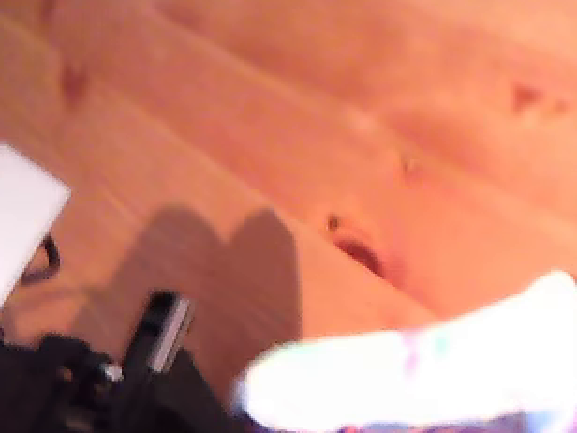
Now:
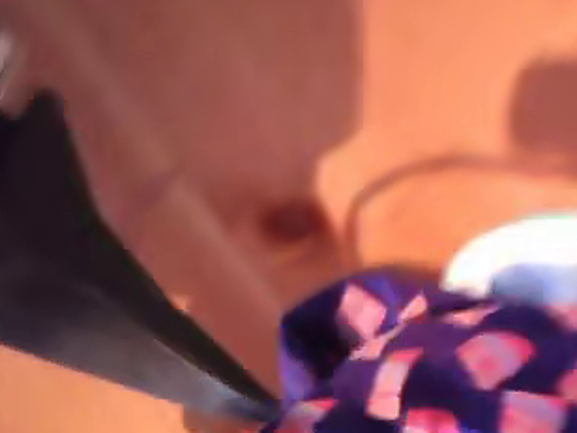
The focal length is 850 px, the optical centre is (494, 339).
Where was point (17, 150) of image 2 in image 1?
moved
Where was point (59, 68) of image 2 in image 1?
out of view
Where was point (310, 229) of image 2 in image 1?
hidden
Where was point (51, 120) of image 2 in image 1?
moved
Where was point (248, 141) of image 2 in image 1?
hidden
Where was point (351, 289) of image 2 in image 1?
out of view
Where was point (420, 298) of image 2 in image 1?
hidden
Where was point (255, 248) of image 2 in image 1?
out of view
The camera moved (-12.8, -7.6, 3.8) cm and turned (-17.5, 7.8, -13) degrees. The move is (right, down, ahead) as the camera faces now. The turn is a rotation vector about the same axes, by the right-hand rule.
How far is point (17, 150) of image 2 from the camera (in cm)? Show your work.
Match in image 1: it moved, so can't triangulate
Depth by eye ≈ 17.2 cm
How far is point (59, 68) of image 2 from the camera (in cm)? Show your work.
Match in image 1: out of view, so can't triangulate
Depth by eye ≈ 34.8 cm
